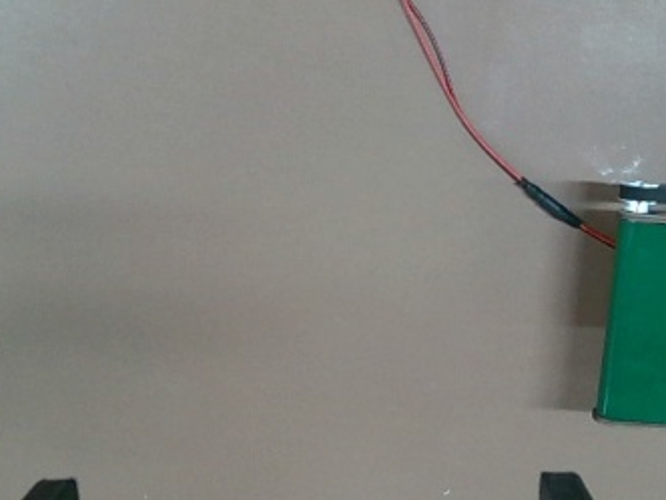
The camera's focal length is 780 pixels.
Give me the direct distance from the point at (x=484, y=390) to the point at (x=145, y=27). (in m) 0.393 m
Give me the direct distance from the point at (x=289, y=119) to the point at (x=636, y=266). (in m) 0.279 m
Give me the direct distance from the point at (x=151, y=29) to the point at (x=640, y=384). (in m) 0.450 m
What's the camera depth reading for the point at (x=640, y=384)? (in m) 0.565 m
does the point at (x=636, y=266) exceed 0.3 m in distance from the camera yes
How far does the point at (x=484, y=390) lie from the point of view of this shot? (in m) 0.642 m
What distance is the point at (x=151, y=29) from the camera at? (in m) 0.585 m
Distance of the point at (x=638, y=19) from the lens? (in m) 0.576 m
